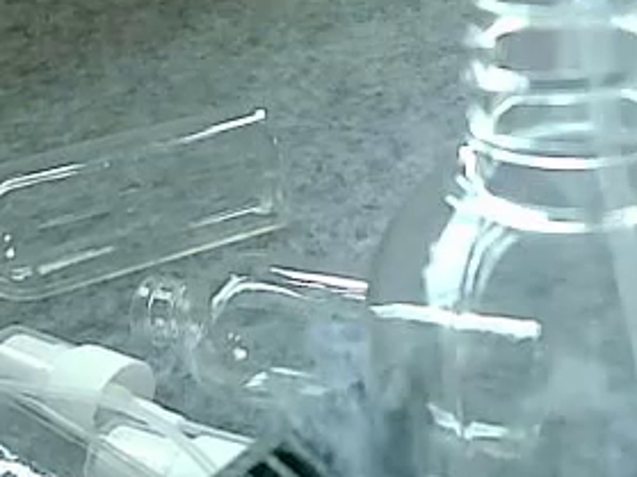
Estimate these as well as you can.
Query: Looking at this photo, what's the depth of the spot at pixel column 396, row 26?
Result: ~17.8 inches
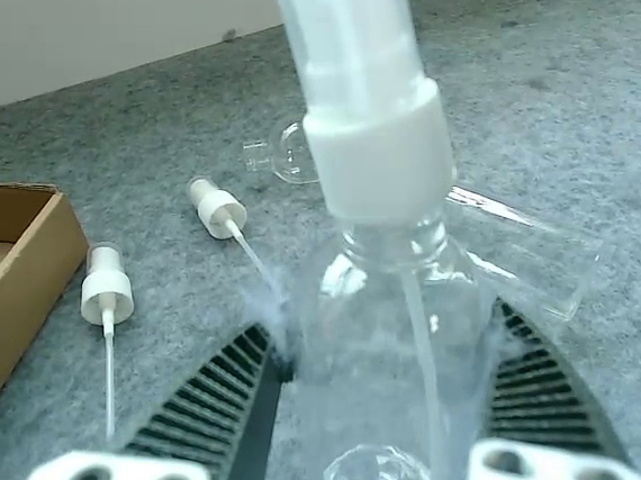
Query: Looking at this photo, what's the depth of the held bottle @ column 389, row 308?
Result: ~4.2 inches
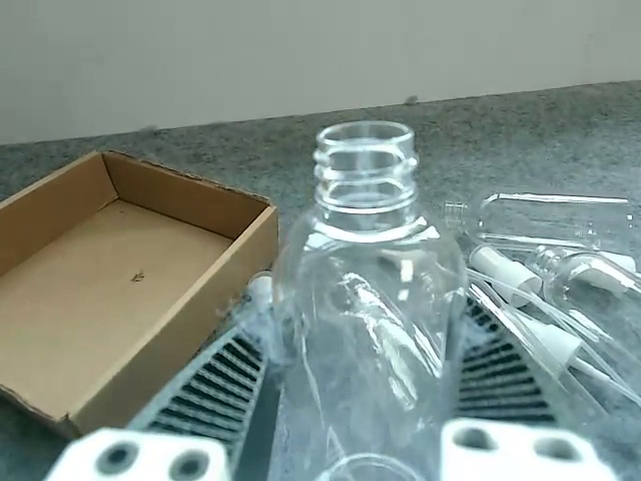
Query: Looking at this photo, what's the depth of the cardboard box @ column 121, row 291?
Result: ~10.8 inches
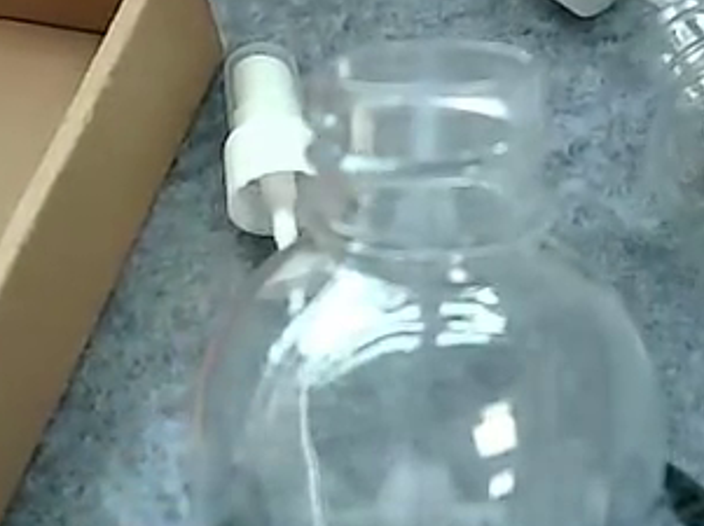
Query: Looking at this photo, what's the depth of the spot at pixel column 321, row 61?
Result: ~10.3 inches
